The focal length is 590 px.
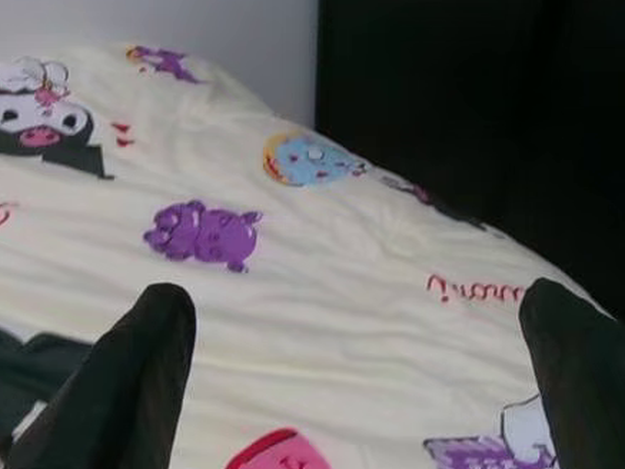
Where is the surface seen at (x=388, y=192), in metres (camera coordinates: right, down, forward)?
(0.087, -0.048, 0.675)

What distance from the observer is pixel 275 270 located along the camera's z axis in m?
0.556

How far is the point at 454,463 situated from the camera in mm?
409

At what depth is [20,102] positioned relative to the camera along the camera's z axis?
2.408 ft

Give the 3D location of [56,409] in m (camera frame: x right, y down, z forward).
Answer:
(-0.030, 0.021, 0.068)

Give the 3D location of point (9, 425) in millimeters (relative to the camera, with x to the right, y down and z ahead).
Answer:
(-210, 132, 401)

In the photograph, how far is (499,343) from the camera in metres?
0.506

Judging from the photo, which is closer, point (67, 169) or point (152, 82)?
point (67, 169)

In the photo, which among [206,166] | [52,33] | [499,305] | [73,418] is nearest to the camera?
[73,418]

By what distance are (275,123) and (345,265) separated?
1.000 ft

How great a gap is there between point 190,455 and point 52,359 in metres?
0.136

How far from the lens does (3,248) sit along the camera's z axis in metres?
0.545

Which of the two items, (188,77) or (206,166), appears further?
(188,77)

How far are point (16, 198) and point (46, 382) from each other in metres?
0.260

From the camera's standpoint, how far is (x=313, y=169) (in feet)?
2.280

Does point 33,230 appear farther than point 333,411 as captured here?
Yes

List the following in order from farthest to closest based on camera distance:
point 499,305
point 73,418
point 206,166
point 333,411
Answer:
point 206,166
point 499,305
point 333,411
point 73,418

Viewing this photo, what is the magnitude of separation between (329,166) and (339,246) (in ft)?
0.493

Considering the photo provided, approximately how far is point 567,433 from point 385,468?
0.342 m

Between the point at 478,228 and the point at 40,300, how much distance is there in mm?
459

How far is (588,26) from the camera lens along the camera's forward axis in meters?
0.934

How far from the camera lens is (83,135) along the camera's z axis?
2.339ft

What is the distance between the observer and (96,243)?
0.564 m
